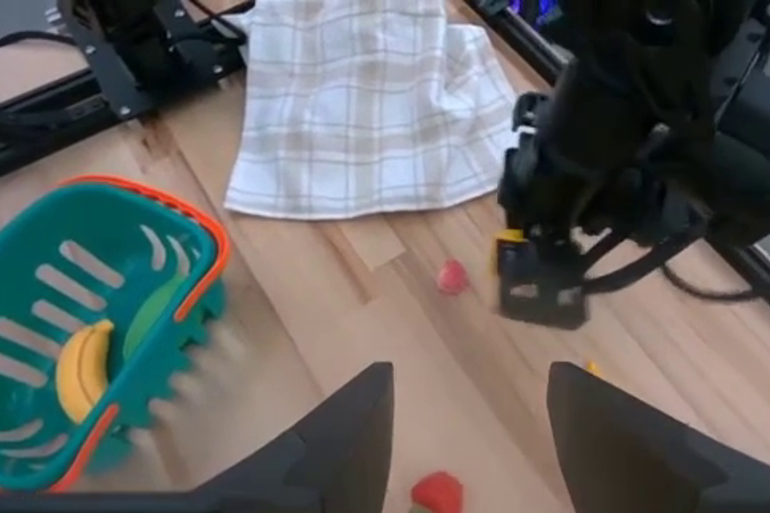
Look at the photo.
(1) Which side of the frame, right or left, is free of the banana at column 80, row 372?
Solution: right
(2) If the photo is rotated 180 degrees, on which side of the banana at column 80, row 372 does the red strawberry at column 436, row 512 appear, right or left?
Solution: left
